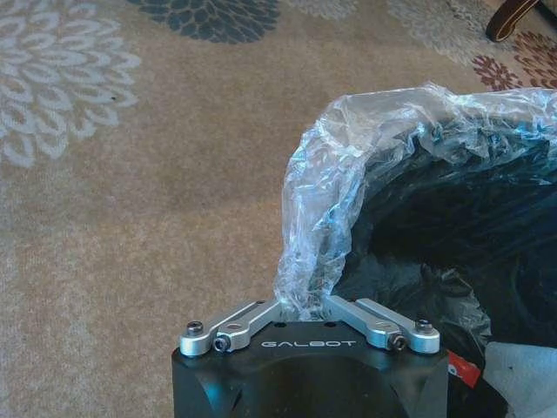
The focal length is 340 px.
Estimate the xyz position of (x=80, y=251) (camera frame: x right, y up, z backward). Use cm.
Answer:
(-26.0, -4.9, -44.2)

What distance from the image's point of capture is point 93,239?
454 millimetres

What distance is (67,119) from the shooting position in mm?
524

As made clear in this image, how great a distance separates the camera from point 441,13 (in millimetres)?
1182

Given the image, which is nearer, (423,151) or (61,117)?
(423,151)

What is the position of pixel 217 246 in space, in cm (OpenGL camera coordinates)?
(-9.4, -4.9, -50.6)

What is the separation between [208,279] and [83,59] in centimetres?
44.6

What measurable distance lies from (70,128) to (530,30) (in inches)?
67.04

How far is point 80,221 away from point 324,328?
0.432 metres

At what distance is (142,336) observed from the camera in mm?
419

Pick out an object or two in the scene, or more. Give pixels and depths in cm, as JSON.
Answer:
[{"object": "liner", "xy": [331, 174], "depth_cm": 15.3}]

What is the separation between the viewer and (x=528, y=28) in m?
1.388

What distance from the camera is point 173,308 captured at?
1.464 feet

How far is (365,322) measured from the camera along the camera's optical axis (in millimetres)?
133

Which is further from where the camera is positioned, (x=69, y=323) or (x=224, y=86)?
(x=224, y=86)

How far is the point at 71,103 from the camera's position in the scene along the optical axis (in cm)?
54.0

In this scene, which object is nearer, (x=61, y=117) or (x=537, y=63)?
(x=61, y=117)

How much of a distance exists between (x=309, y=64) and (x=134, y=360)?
692mm
